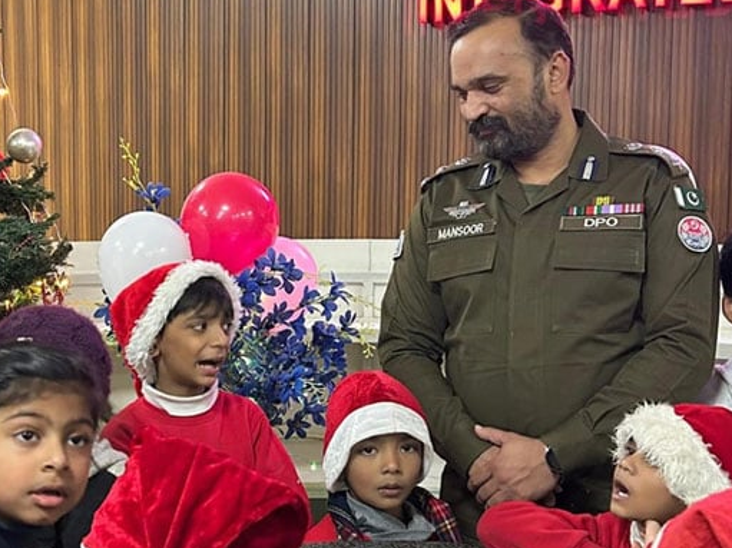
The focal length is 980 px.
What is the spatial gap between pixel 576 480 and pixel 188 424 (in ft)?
2.49

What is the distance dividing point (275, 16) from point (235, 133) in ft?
2.32

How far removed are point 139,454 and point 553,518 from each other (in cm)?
80

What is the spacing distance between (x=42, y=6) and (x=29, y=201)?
2988 millimetres

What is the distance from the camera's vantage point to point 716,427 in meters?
1.41

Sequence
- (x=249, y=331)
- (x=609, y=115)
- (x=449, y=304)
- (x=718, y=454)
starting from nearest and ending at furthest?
1. (x=718, y=454)
2. (x=449, y=304)
3. (x=249, y=331)
4. (x=609, y=115)

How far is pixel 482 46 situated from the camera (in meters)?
1.85

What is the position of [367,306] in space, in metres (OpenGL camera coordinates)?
(0.01, -0.17, -5.16)

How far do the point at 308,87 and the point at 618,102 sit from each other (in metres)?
1.72

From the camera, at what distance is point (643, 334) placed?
1.83 meters

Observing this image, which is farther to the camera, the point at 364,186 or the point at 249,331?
the point at 364,186

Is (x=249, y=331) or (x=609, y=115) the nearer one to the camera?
(x=249, y=331)

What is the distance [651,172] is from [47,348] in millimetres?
1145

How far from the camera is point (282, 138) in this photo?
5.62 meters

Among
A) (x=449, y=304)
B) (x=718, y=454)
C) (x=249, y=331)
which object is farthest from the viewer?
(x=249, y=331)

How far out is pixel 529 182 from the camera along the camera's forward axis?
1946 mm

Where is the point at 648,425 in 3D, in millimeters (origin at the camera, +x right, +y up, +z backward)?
(400, -215, -1386)

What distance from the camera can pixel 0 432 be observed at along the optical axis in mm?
1280

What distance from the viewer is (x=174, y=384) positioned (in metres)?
1.98

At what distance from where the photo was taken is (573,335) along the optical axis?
5.91 feet

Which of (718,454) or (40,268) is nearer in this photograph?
(718,454)

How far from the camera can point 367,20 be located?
5.48 m

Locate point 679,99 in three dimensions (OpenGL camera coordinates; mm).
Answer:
(1577, 878, -4914)
